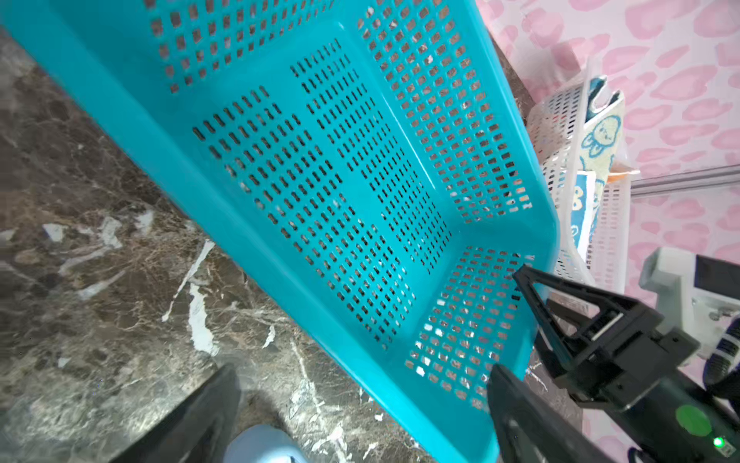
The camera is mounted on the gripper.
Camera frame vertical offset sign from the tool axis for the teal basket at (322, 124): up
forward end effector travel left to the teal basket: 8 inches
